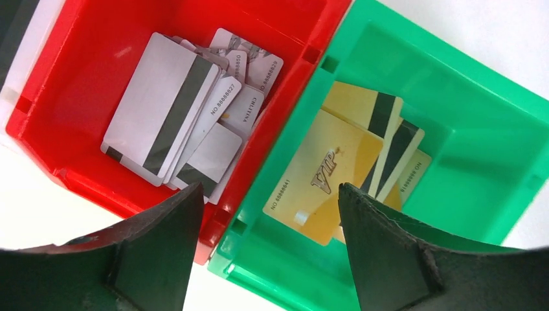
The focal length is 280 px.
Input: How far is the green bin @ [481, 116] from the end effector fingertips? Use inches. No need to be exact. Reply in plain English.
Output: Straight-line range from the fingertips to the green bin: 5 in.
